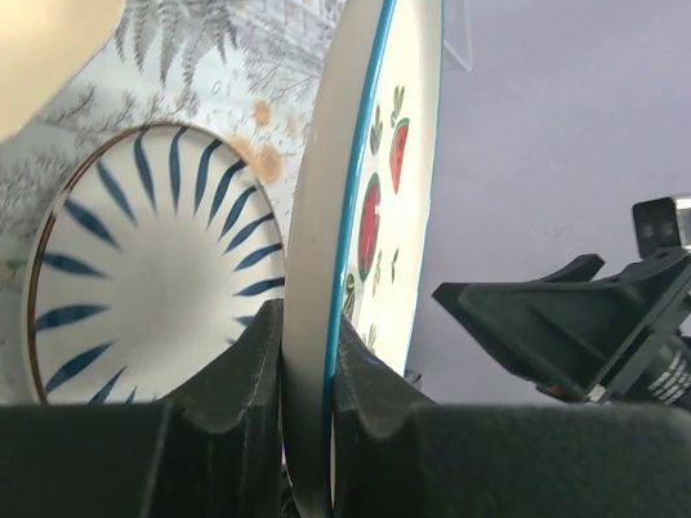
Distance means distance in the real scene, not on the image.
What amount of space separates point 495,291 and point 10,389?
242 millimetres

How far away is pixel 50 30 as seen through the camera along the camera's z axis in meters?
0.178

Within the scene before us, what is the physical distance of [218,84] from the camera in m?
0.333

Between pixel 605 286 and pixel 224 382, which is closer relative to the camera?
pixel 224 382

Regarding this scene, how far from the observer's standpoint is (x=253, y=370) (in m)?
0.092

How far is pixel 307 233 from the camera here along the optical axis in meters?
0.098

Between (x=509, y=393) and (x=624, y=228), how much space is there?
257mm

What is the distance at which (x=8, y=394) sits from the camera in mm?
204

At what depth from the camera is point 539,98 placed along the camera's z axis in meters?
0.654

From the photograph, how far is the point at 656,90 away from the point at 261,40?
481 millimetres

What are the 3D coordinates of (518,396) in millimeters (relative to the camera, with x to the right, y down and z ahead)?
(232, 184, 695)

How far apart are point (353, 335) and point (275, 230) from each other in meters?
0.257

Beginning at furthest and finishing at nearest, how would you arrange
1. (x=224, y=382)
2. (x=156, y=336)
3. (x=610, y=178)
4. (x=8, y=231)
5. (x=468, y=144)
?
1. (x=468, y=144)
2. (x=610, y=178)
3. (x=156, y=336)
4. (x=8, y=231)
5. (x=224, y=382)

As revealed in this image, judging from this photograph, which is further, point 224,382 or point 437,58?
point 437,58

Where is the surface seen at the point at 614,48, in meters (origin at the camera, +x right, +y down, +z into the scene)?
(0.320, -0.252, 0.619)

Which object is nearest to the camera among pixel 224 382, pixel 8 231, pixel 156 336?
pixel 224 382

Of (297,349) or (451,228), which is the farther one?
(451,228)

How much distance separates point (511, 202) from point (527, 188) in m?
0.027

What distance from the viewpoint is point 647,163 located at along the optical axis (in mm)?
611

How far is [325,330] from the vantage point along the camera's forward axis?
0.318ft

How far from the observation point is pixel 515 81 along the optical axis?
66.4 cm

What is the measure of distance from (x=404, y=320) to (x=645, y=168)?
485 millimetres

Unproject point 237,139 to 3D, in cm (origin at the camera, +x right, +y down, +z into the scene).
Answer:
(-7.6, -8.5, 35.4)
